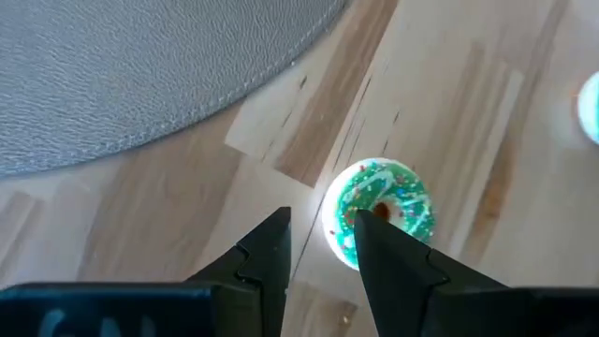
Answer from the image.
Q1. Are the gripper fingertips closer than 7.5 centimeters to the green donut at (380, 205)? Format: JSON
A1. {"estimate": true}

